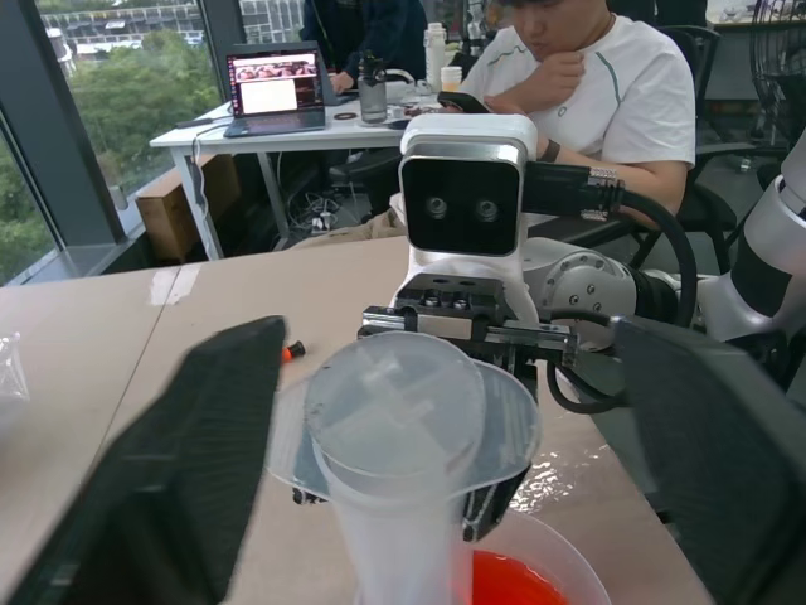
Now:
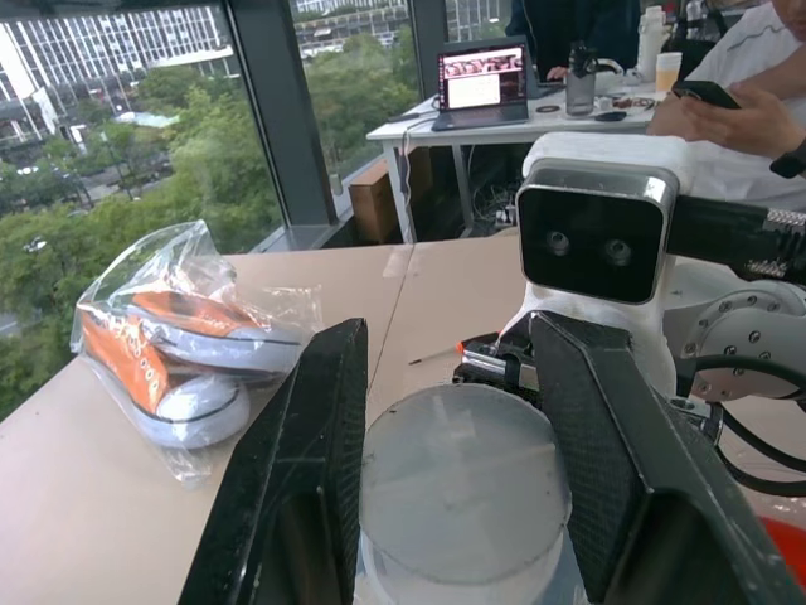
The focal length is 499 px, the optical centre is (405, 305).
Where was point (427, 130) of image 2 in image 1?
[219, 136]
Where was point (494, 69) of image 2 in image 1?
[288, 75]
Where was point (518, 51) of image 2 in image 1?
[311, 56]
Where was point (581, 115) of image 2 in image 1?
[375, 122]
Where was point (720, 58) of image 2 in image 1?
[483, 73]
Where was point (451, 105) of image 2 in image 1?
[246, 110]
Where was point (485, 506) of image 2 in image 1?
moved
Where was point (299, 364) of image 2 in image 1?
on the gripper
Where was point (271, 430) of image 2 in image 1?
on the gripper
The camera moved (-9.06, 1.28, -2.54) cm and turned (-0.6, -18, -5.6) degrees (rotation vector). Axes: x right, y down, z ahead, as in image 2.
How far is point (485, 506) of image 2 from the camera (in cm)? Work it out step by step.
Match in image 1: it moved, so can't triangulate
Depth by eye: about 8.5 cm
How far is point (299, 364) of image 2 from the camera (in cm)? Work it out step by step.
Match in image 1: it moves with the camera, so can't triangulate
Depth by eye: about 8.3 cm
